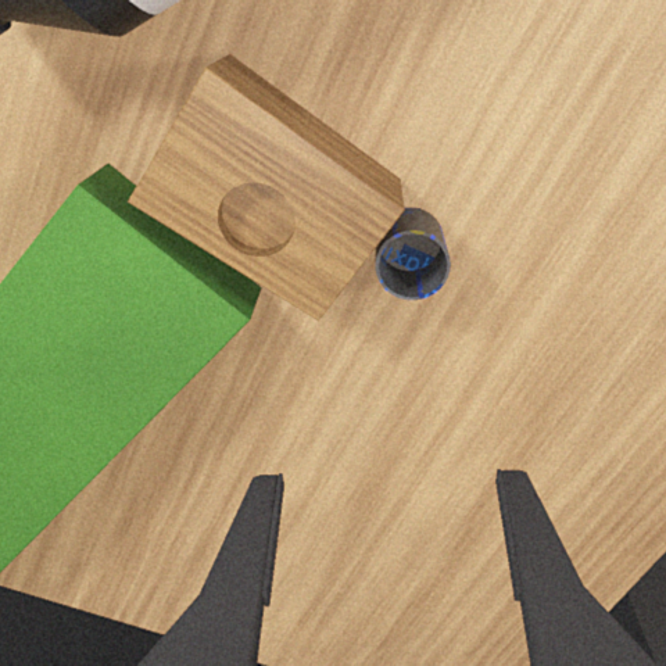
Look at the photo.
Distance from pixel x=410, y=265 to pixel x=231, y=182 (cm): 9.5
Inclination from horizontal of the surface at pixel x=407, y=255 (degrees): 0
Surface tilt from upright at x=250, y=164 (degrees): 90
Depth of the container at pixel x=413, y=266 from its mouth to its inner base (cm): 2.9
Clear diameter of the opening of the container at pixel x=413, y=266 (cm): 2.8
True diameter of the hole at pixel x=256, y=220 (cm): 2.9
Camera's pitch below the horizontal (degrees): 62
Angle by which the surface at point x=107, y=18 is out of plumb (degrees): 29
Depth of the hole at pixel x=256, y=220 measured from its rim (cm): 0.9
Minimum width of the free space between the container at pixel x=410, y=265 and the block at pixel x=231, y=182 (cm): 0.5
